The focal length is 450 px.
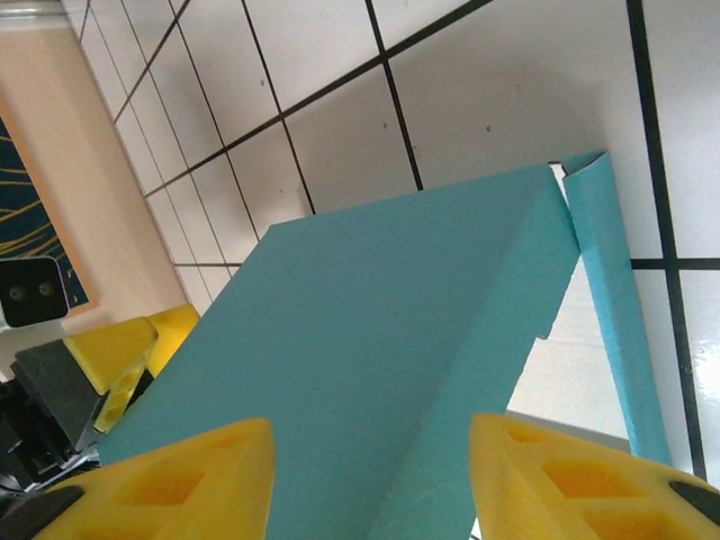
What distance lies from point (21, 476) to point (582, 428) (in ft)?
0.914

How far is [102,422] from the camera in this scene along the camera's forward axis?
23.1 centimetres

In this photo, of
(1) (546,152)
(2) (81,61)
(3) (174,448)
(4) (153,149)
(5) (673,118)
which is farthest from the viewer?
(2) (81,61)

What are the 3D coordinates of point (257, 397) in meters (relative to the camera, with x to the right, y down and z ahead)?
(-0.035, 0.042, 0.151)

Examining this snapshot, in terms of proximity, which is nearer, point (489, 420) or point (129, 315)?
point (489, 420)

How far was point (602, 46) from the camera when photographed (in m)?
0.133

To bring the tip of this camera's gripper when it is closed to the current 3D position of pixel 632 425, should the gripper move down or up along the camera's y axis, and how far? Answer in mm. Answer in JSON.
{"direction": "down", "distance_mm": 19}

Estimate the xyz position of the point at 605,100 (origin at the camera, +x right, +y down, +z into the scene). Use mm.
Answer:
(77, -55, 138)

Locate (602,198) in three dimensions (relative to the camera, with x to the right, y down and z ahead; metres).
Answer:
(0.076, -0.024, 0.139)

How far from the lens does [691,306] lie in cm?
14.2

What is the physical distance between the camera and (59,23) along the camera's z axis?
0.617 metres

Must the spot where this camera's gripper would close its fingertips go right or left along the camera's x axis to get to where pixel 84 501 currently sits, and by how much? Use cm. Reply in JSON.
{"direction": "left", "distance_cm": 4.0}

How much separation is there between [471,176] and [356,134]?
74 mm

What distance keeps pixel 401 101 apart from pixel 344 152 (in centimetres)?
5.3

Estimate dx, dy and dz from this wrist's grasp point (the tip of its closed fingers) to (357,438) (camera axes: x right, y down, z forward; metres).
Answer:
(-0.003, 0.005, 0.015)

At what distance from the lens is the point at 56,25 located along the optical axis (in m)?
0.617

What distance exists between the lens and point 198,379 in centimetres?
19.3

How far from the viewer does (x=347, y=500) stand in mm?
97

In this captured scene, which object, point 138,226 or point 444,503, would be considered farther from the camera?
point 138,226

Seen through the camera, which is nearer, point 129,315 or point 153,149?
point 153,149

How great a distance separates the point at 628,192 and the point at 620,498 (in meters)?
0.116

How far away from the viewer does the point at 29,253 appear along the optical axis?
2.005ft

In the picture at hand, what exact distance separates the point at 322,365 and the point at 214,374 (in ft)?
0.230

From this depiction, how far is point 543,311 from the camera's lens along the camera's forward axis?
0.129 m

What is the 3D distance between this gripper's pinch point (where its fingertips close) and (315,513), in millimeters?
24

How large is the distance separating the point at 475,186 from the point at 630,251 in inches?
2.24

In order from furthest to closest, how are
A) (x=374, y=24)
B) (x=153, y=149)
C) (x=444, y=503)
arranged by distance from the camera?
(x=153, y=149), (x=374, y=24), (x=444, y=503)
